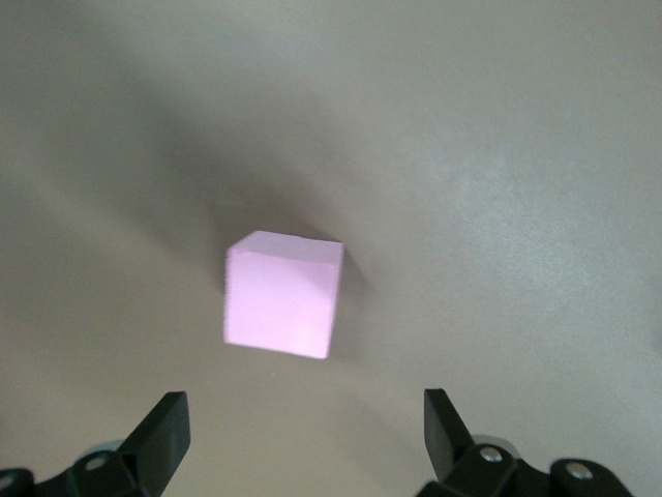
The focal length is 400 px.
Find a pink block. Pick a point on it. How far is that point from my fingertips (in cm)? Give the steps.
Where the fingertips would meet: at (307, 396), depth: about 16.4 cm
Pink block: at (281, 276), depth: about 23.3 cm
Forward = object depth - fingertip depth = 23.3 - 16.4 = 6.9 cm
Right of the fingertips: about -1.9 cm
Down from the fingertips: about -4.4 cm
Total distance = sqrt(forward^2 + right^2 + down^2) = sqrt(6.9^2 + (-1.9)^2 + (-4.4)^2) = 8.4 cm
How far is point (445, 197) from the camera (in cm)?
27.2
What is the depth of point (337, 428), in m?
0.319
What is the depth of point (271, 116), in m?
0.272
